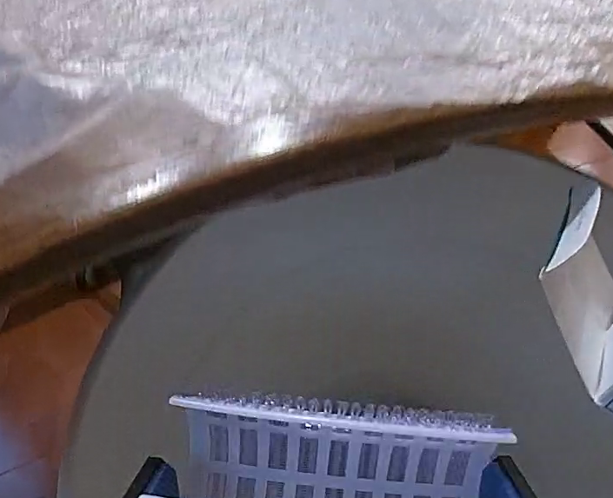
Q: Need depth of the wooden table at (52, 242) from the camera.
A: 3.4 inches.
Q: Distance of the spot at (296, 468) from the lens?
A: 4.0 inches.
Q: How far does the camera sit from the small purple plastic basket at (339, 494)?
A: 3.9 inches.
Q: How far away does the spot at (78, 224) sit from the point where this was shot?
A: 3.5 inches.
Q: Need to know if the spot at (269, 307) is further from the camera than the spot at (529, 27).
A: Yes.
